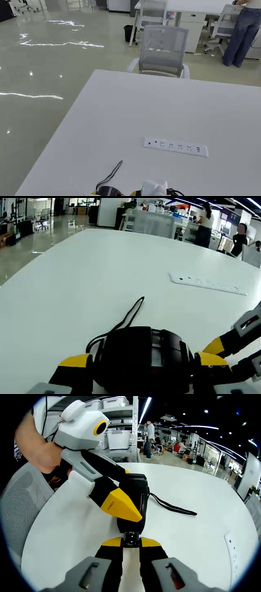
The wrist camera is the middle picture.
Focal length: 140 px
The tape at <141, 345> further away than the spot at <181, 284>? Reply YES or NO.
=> NO
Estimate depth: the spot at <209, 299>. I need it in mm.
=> about 299 millimetres
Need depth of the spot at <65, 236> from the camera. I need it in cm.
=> about 316.2 centimetres
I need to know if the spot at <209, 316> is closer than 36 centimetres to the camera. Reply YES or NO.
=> YES
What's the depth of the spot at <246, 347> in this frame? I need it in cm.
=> about 17.8 centimetres
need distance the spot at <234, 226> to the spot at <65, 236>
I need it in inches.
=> about 177.0 inches
